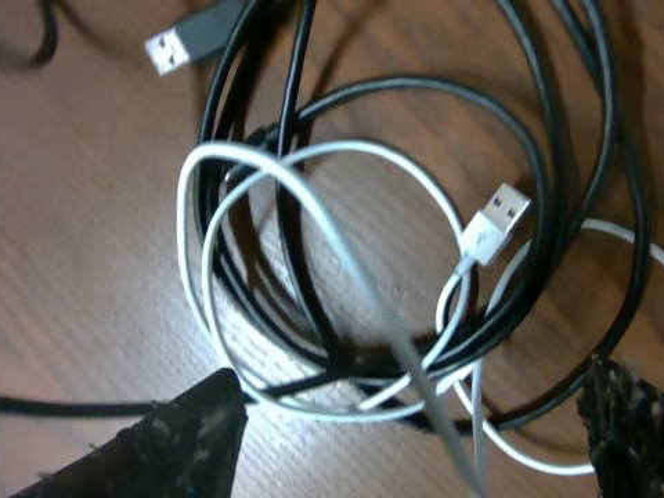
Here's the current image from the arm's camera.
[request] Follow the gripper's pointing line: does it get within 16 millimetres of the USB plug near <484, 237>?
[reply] nope
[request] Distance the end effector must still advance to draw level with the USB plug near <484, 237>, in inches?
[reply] 2.5 inches
